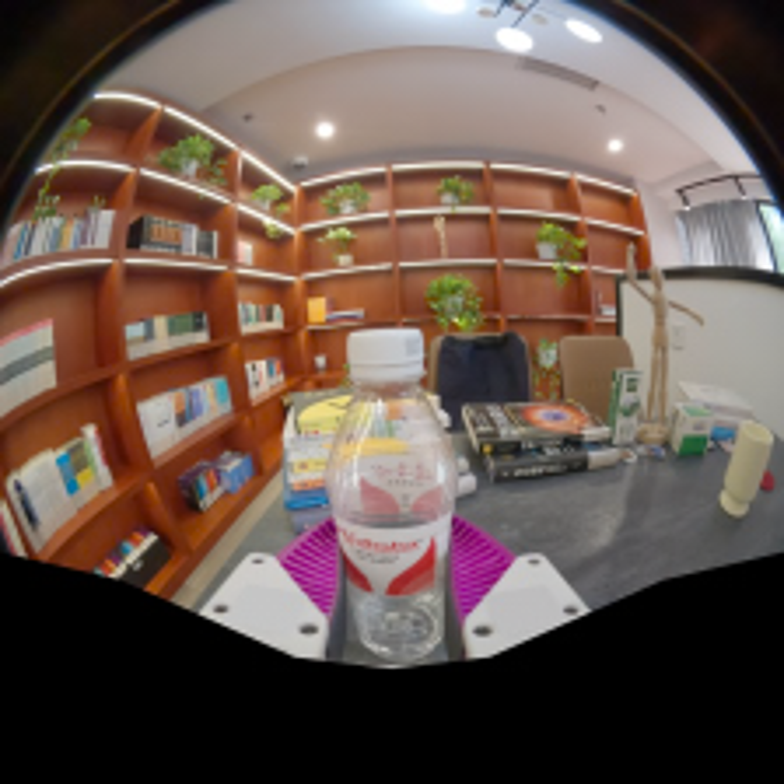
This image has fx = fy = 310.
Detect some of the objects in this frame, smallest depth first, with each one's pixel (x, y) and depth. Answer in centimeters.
book: [572, 456], 38.4 cm
green and white box: [624, 397], 41.4 cm
brown chair: [586, 362], 96.3 cm
black chair: [488, 365], 104.1 cm
green potted plant: [267, 194], 178.9 cm
green potted plant: [561, 246], 197.2 cm
green potted plant: [456, 190], 201.2 cm
green potted plant: [348, 197], 211.5 cm
green potted plant: [453, 299], 223.3 cm
green potted plant: [341, 239], 229.0 cm

